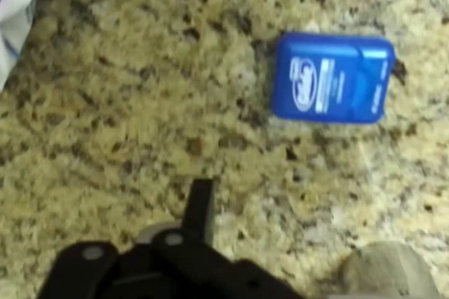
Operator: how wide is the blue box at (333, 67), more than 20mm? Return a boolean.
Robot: true
